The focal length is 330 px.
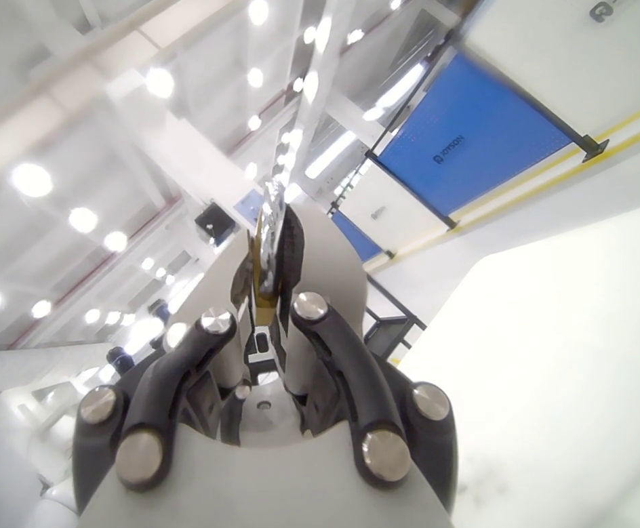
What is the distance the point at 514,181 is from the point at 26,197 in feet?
13.54

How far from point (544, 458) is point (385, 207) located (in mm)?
3741

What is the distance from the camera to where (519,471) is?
0.31 m

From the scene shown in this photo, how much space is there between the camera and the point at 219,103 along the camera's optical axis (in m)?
3.50

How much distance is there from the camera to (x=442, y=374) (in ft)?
1.73

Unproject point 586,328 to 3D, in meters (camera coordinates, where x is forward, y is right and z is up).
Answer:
(0.372, 0.277, -0.067)

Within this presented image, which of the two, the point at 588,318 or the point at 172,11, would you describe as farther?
the point at 172,11

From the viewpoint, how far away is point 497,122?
241.7cm

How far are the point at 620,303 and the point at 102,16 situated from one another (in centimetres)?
316.2

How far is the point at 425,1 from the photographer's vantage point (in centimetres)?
469.0

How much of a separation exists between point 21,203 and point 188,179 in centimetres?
149.5

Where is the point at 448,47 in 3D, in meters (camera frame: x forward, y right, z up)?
(2.186, 0.877, 1.462)

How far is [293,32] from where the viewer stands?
11.579 feet

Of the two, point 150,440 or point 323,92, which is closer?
point 150,440

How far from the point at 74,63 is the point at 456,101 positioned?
278.9cm

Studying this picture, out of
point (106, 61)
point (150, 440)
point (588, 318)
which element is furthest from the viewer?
point (106, 61)

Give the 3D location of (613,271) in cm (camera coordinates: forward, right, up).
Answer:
(39.9, 33.2, -0.8)

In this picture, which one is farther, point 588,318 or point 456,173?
point 456,173

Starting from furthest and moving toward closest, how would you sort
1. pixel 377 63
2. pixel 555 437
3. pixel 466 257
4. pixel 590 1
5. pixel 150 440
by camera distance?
pixel 377 63 → pixel 466 257 → pixel 590 1 → pixel 555 437 → pixel 150 440

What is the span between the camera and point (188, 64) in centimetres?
272.9

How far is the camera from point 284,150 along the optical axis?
206.88 inches

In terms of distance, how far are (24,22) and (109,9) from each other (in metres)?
0.62

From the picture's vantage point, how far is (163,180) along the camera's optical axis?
3827 mm
